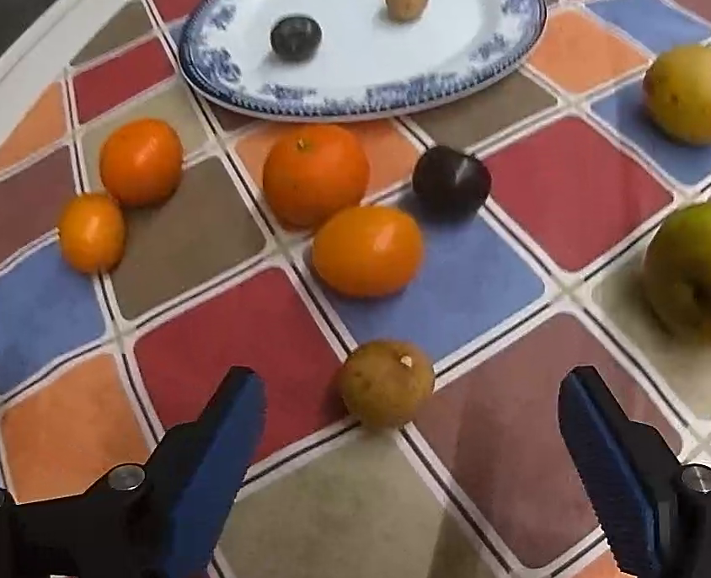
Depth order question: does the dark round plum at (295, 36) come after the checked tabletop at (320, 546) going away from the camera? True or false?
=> True
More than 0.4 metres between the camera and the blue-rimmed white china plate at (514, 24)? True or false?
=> False
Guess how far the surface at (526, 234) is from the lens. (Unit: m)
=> 0.192 metres
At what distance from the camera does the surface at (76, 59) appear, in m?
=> 0.316 metres
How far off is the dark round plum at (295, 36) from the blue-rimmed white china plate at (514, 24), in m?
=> 0.119 metres
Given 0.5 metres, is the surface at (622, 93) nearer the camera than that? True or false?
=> True
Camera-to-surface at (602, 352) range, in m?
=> 0.164 metres
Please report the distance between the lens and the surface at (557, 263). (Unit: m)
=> 0.184 metres
